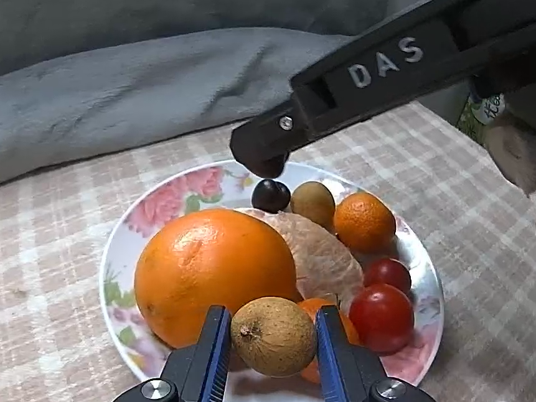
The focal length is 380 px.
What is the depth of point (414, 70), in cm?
8.3
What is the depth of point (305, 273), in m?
0.20
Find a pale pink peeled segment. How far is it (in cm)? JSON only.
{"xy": [324, 262], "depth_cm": 20.1}
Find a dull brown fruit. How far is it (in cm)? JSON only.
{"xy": [274, 336], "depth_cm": 11.8}
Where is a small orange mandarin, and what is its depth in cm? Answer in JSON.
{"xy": [365, 221], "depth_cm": 20.1}
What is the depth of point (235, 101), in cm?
34.4
